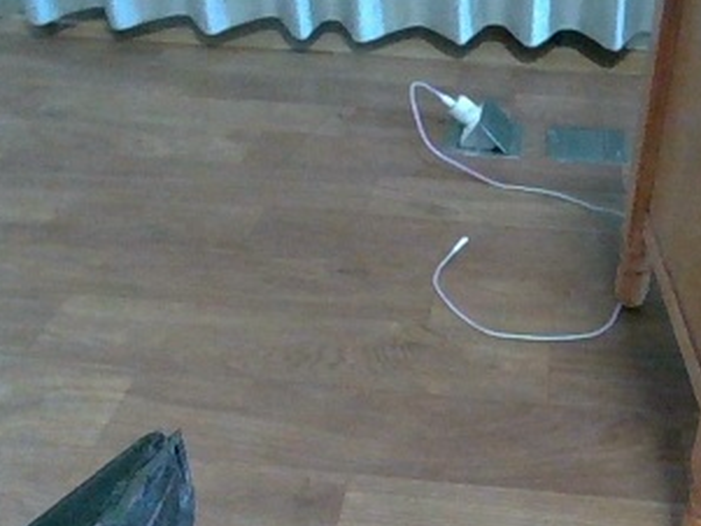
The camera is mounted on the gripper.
which nearer the spot at pixel [271, 5] vs the spot at pixel [699, 489]	spot at pixel [699, 489]
the spot at pixel [338, 115] depth (from camera) (feet)	4.8
viewer distance to the spot at pixel [376, 105] (feet)	4.9
